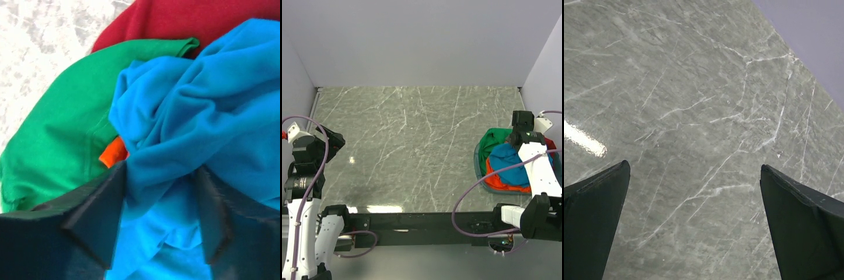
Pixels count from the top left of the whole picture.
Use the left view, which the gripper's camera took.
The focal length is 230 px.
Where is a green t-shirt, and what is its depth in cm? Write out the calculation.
Position in the image: (58, 133)
Opposite edges: (48, 87), (115, 136)
Size in pixels = √((115 - 48)² + (136 - 87)²) = 83 px
Actual size ≈ 6.4 cm
Depth = focal length × actual size / size in pixels = 230 × 6.4 / 83 = 17.7 cm
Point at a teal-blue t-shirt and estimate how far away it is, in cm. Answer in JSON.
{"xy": [238, 105], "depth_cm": 12.0}
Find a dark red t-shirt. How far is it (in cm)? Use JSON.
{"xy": [210, 17], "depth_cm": 14.6}
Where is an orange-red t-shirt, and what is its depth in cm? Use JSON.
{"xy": [113, 153], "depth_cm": 19.1}
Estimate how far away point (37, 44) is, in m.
0.29
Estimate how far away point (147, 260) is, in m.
0.18
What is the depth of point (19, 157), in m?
0.18
